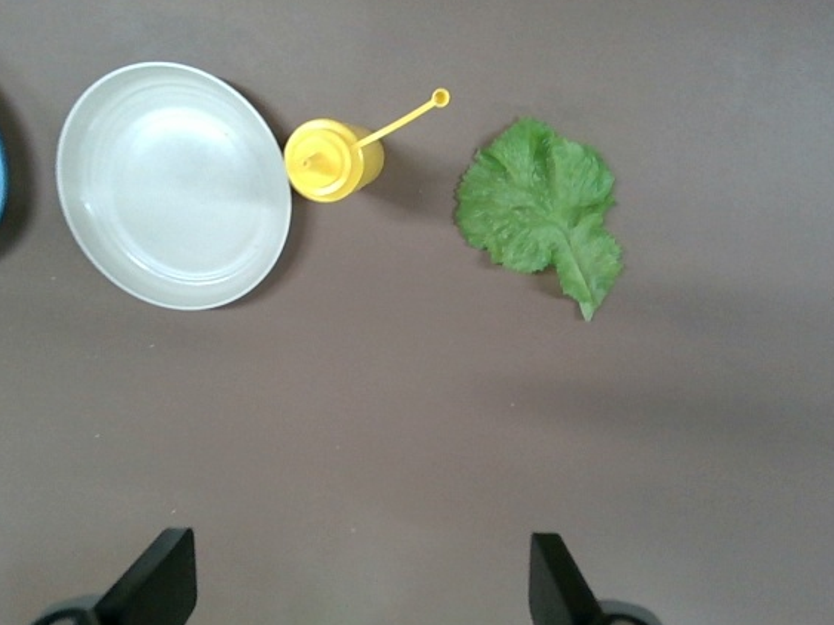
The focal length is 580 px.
1. What would you say the width of the plate at 172,182 is (millimetres)?
200
2. Could a parallel gripper set to 60 millimetres close around the leaf at 535,193?
no
